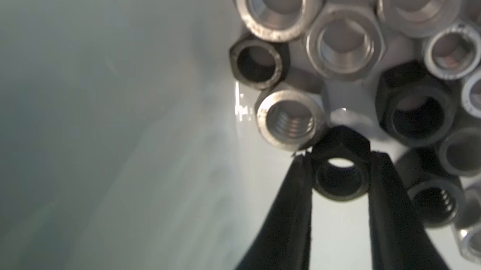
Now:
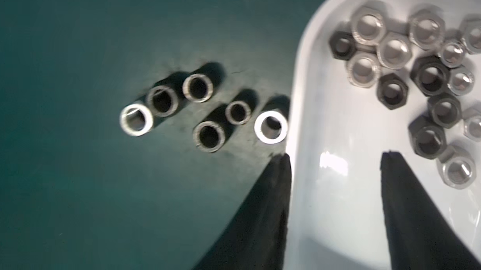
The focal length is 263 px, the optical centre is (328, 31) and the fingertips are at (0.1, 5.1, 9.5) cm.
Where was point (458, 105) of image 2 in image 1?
out of view
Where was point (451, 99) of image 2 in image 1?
[474, 127]
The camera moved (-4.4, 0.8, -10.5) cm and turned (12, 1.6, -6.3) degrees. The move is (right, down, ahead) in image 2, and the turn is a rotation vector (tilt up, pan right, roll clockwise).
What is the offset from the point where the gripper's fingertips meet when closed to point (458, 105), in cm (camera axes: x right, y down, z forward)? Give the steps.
Same point in image 1: out of view, so can't triangulate
Estimated depth ≈ 18.6 cm
Right of the camera ≈ 9.2 cm
Down from the camera ≈ 4.9 cm
From the fingertips = (right, down, depth) − fingertips = (9.2, 4.9, 18.6) − (0.1, 5.1, 9.5) = (9.1, -0.2, 9.1) cm
Between the fingers? no
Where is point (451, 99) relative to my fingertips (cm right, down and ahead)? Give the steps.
Same point in image 1: (474, 127)
Lens distortion: small
With the camera's turn undone = (474, 127) rotated by (-12, -1.6, 6.3) degrees = (465, 211)
Shift in y = 211 − 99 = 112 px
Pixels from centre = 211 − 31 = 180 px
Depth = (focal length × move down − pixels from centre × move ahead) / shift = (263 × 0.8 − 180 × (-10.5)) / 112 = (210.4 − (-1890)) / 112 = 2100.4 / 112 = 18.8 cm
Right of the camera ≈ 8.8 cm
Down from the camera ≈ 4.6 cm
From the fingertips = (right, down, depth) − fingertips = (8.8, 4.6, 18.8) − (0.1, 5.1, 9.5) = (8.7, -0.5, 9.3) cm
Between the fingers? no
